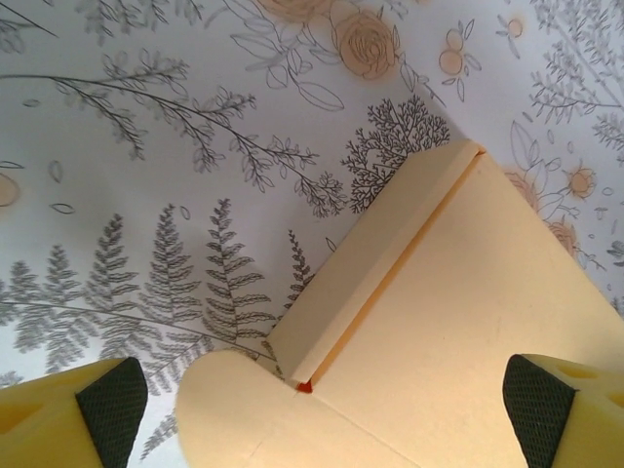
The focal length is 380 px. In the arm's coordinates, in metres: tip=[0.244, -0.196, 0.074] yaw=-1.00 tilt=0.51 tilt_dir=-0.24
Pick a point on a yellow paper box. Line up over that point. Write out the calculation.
Yellow paper box: pixel (469, 292)
Going straight down, the gripper lands at: (261, 305)
Error right in the image ≈ 0.065 m
Error up in the image ≈ 0.008 m
Image right, in the arm's axes = (cos(yaw), sin(yaw)) = (cos(-1.00), sin(-1.00)) = (0.540, -0.841)
Image up, in the arm's axes = (-sin(yaw), cos(yaw)) = (0.841, 0.540)
Move = error right × image right + error up × image up = 0.065 × (0.540, -0.841) + 0.008 × (0.841, 0.540) = (0.042, -0.050) m
Target = tip + move = (0.244, -0.196) + (0.042, -0.050) = (0.286, -0.246) m
Distance to move = √(0.042² + (-0.050)²) = 0.065 m
Lined up before moving (within 0.02 m)? 0.065 ≥ 0.02, so no
